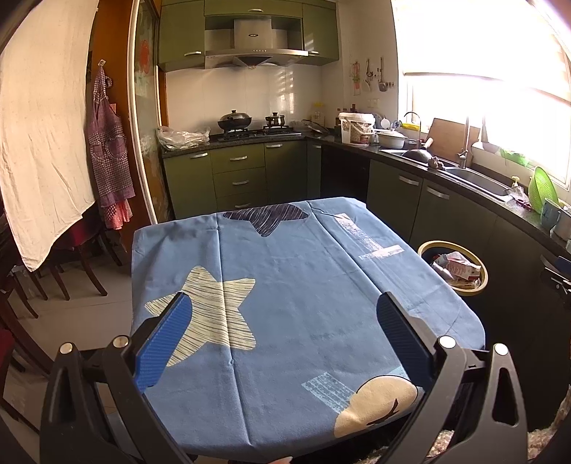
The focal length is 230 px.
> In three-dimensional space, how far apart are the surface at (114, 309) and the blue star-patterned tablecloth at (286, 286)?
145.5 centimeters
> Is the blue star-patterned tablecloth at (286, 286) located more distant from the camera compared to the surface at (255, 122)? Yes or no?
no
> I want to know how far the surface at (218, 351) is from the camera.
27.2 centimeters
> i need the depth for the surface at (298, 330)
30.7 centimeters
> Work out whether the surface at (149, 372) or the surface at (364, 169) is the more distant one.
the surface at (364, 169)
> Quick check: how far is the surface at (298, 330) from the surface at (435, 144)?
148.8 centimeters
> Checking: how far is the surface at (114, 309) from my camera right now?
113.8 centimeters
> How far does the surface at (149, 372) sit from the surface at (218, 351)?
24.3 centimeters
